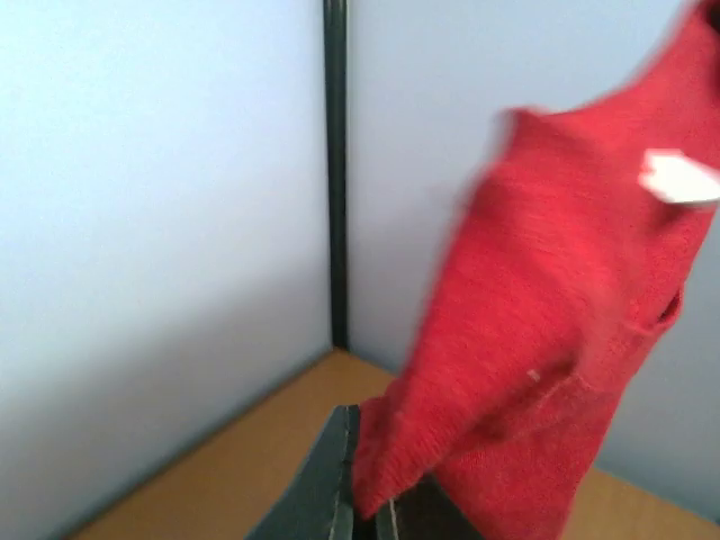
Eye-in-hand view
What distance separates pixel (87, 48) from the camera?
1) 48.7cm 2) 91.4cm 3) 25.9cm 4) 171.7cm
1
What's the depth of pixel (117, 198) in this frame?
1) 55.5cm 2) 121.2cm 3) 264.7cm
1
Okay, pixel (287, 414) versus pixel (669, 366): which one's closer to the camera?
1) pixel (669, 366) 2) pixel (287, 414)
1
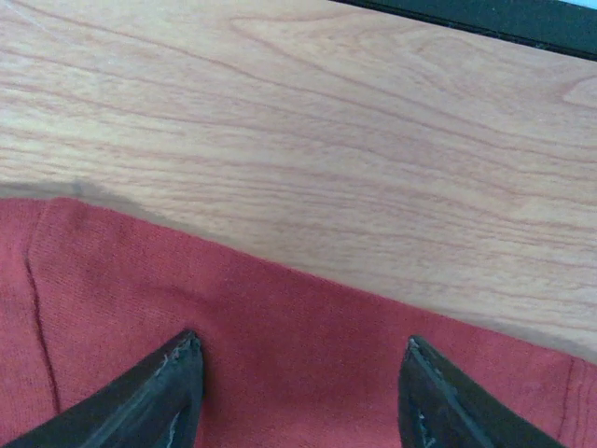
What distance separates pixel (295, 253) from the camera?
1) 10.5cm 2) 67.5cm 3) 19.5cm 4) 36.3cm
1
What's the depth of pixel (79, 386) in this frame?
1) 9.3cm 2) 6.0cm 3) 3.9cm 4) 2.5cm
1
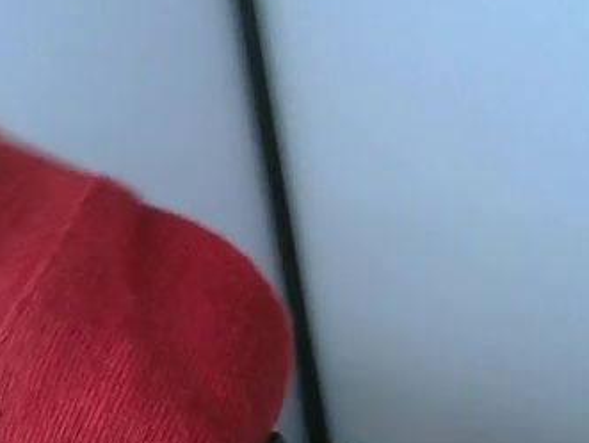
What distance separates pixel (54, 80) from the camera?
1) 80.3cm 2) 55.0cm
1
What's the depth of pixel (422, 125) in this frame?
1) 78.6cm 2) 170.8cm
1
